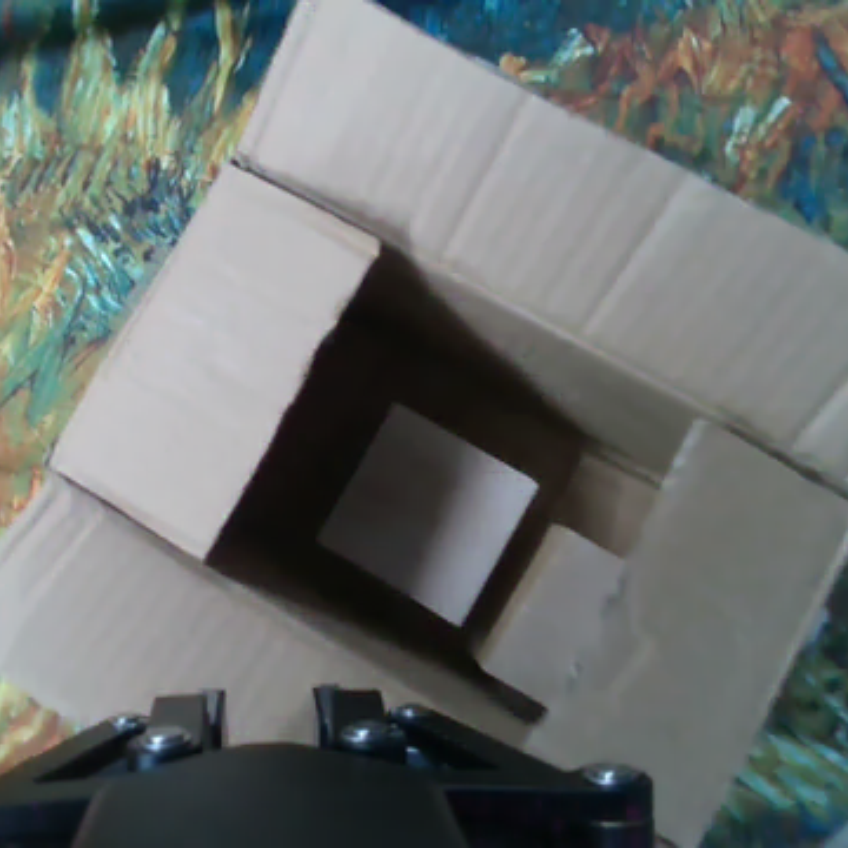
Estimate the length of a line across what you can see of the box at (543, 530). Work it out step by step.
True size ≈ 20.1 cm
Edges: (146, 293), (783, 674)
Size in pixels = sqrt((783 - 146)^2 + (674 - 293)^2) = 742 px
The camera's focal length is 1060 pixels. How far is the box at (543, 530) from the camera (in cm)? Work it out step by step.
Distance from the camera = focal length * true size / size in pixels = 1060 * 20.1 / 742 = 28.7 cm
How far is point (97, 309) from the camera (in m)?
0.46
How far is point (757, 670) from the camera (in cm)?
28.3
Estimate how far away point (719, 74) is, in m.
0.46
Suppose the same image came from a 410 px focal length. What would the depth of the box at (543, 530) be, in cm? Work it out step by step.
Distance from the camera = focal length * true size / size in pixels = 410 * 20.1 / 742 = 11.1 cm
